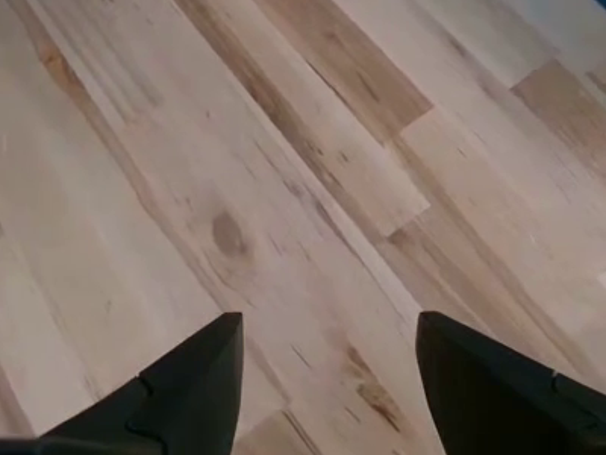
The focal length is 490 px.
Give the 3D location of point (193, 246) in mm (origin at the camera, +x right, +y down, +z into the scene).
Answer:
(-67, 12, 299)

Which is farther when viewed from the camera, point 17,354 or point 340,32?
point 340,32

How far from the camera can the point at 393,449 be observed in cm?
25.5

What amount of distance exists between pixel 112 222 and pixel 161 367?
0.254 m

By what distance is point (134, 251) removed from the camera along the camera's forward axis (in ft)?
0.988

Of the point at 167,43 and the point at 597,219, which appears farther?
the point at 167,43

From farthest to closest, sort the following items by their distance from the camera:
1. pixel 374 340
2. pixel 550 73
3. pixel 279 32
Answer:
1. pixel 279 32
2. pixel 550 73
3. pixel 374 340

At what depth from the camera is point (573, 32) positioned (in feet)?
1.067

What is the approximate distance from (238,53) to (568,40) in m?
0.217

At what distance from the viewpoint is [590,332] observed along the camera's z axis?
0.266 meters

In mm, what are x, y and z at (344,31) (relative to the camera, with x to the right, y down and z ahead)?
(28, -134, 340)

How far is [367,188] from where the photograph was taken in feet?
0.992

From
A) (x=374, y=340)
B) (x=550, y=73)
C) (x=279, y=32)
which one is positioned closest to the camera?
(x=374, y=340)

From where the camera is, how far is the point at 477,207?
29.3cm

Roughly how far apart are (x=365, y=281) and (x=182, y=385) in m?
0.222

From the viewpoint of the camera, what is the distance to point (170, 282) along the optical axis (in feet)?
0.962

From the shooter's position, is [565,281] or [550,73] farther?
[550,73]

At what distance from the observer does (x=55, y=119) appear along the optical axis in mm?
336

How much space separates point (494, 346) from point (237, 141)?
0.256 m

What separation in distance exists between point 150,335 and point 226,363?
0.711 feet

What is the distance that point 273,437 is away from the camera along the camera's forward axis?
26.2 cm

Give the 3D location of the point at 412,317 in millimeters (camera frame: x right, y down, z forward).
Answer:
(62, 51, 276)

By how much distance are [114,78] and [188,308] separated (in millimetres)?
174
